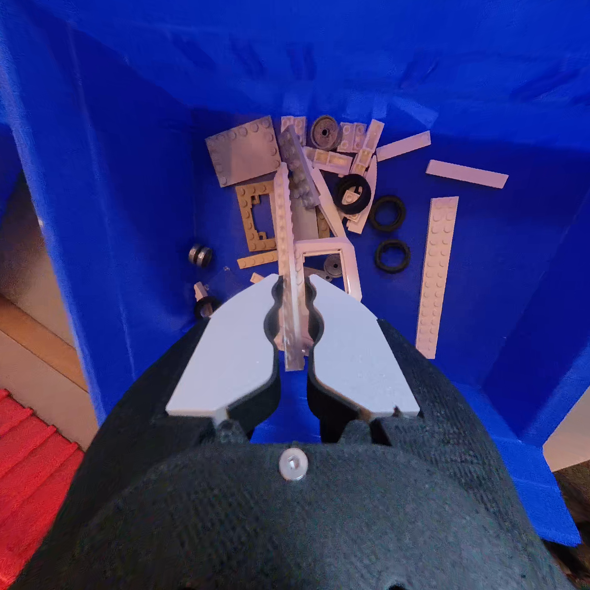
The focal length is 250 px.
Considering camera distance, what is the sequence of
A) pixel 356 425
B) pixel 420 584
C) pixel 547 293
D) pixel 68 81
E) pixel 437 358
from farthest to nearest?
1. pixel 437 358
2. pixel 547 293
3. pixel 68 81
4. pixel 356 425
5. pixel 420 584

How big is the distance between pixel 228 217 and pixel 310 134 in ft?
0.269

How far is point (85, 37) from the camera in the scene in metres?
0.102

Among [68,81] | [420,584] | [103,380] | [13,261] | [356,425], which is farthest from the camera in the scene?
[13,261]

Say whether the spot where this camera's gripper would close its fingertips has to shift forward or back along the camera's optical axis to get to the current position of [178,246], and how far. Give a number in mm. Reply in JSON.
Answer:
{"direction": "forward", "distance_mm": 40}

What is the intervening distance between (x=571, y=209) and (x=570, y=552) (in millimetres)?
2088

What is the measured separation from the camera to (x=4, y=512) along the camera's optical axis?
0.760 feet

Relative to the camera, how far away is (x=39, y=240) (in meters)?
0.227

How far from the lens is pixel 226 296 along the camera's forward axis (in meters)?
0.219

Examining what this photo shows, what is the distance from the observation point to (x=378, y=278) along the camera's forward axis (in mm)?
194

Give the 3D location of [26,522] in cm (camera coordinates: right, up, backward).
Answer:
(-25.8, -21.9, -23.8)

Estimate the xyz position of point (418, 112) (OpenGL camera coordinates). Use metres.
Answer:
(0.065, 0.097, -0.131)

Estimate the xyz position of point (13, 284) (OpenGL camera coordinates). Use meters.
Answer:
(-0.286, 0.010, -0.252)

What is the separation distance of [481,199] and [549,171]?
0.124ft

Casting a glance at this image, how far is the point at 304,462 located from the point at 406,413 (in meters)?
0.030

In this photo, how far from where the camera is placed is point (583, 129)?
123 millimetres

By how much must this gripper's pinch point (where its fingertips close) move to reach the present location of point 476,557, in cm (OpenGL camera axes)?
(2.9, -5.1, 10.5)

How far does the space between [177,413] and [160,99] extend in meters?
0.171

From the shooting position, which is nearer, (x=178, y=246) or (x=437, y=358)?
(x=178, y=246)

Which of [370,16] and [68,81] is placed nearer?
[370,16]

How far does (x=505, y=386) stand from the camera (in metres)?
0.194

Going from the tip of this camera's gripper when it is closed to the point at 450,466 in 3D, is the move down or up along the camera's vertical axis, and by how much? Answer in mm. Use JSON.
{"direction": "down", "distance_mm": 46}

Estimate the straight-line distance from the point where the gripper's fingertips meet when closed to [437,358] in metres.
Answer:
0.153

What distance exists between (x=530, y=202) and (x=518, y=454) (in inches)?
6.67

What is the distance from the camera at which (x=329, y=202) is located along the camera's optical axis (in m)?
0.166

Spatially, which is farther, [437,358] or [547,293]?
[437,358]

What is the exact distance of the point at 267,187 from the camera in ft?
0.583
